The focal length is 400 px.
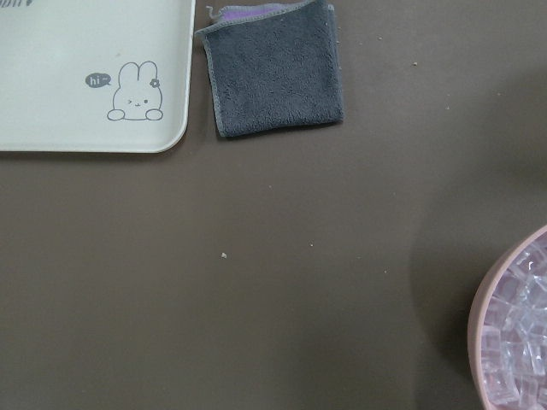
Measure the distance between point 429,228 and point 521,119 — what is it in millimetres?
129

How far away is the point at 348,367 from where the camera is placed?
35.0 cm

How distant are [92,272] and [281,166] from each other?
0.21 m

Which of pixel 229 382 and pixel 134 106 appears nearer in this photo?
pixel 229 382

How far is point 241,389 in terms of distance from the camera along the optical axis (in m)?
0.36

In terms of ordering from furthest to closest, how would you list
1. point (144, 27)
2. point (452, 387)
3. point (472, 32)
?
point (144, 27), point (472, 32), point (452, 387)

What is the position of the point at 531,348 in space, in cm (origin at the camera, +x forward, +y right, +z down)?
(29.0, 18.9, 10.7)

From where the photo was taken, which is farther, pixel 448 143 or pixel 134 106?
pixel 134 106

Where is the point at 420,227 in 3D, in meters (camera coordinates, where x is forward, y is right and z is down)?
(0.356, 0.132, 0.022)

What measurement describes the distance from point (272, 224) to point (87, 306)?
0.20 metres

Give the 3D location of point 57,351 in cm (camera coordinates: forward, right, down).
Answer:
(38.7, -21.3, 14.6)

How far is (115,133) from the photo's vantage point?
404 millimetres

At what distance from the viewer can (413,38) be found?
37.6 cm

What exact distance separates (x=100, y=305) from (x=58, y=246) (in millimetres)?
75

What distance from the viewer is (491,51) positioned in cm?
36.5

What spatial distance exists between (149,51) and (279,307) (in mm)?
290

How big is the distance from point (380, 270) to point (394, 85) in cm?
17.3

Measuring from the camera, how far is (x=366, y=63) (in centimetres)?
37.9

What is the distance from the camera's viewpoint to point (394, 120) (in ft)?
1.21

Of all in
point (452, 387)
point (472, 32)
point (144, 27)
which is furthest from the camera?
point (144, 27)

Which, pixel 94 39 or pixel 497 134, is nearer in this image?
pixel 497 134

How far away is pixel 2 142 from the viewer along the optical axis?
1.378ft

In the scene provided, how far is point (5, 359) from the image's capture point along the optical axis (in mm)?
394
